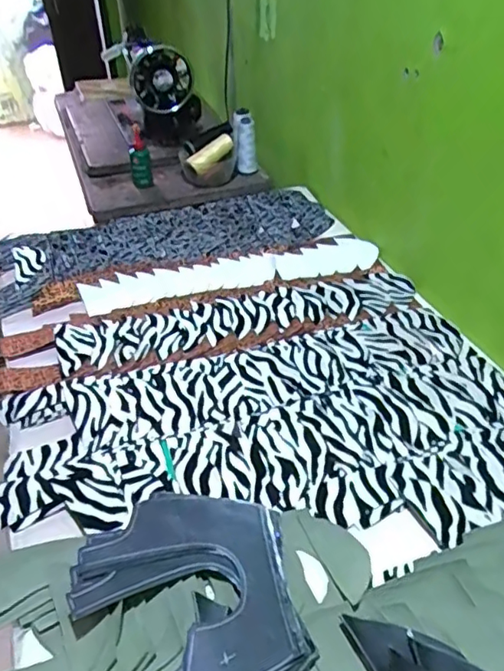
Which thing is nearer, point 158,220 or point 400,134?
point 400,134

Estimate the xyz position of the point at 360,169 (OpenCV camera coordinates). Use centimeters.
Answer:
(19.2, -29.5, 102.3)

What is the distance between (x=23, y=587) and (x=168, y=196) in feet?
2.927

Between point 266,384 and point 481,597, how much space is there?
34.2 cm

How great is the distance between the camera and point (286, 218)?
1.101 m

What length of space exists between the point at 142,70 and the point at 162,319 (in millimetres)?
754

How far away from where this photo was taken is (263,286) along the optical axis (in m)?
0.905

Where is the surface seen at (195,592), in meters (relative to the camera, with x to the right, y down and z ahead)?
(-0.050, 0.229, 0.508)

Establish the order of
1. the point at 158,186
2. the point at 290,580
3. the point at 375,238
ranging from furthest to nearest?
the point at 158,186, the point at 375,238, the point at 290,580

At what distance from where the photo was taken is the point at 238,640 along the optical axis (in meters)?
0.462

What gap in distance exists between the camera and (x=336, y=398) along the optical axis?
695 mm

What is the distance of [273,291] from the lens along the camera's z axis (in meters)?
0.899

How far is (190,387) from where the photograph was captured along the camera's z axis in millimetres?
732

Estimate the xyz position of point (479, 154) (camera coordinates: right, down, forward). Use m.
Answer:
(0.297, -0.237, 0.755)

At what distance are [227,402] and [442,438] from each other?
254 millimetres

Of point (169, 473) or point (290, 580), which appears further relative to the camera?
point (169, 473)

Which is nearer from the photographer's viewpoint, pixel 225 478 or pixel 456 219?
pixel 225 478

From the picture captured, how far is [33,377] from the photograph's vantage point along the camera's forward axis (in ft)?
2.517

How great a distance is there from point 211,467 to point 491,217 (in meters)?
0.496

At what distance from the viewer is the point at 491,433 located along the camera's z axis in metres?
0.648

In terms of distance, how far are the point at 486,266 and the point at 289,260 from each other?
321 mm

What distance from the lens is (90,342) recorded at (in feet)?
2.651

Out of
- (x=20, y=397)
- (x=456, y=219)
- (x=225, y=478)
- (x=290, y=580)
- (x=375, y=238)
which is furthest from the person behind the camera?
(x=375, y=238)
